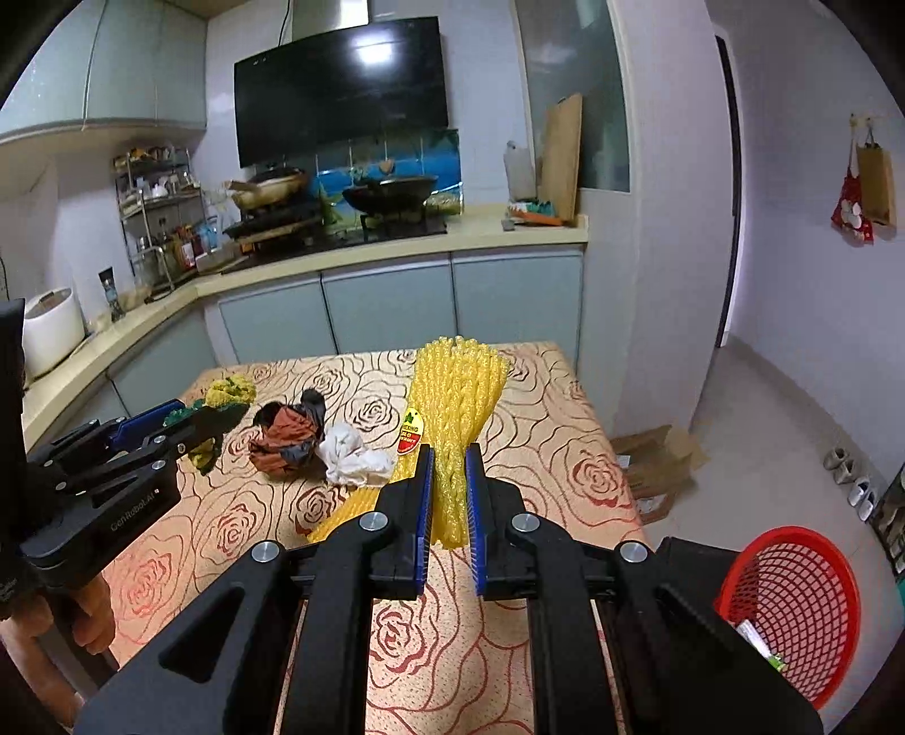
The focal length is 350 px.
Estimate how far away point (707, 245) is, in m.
0.62
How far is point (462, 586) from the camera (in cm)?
21.9
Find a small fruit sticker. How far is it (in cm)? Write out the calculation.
Pixel: (413, 424)
Edge pixels: (406, 453), (416, 411)
Size in pixels = sqrt((416 - 406)^2 + (453 - 411)^2) = 43 px
Real size: about 1.7 cm
Distance from the camera = focal length * real size / size in pixels = 350 * 1.7 / 43 = 13.8 cm
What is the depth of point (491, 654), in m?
0.17
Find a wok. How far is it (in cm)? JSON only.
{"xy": [375, 197], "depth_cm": 93.6}
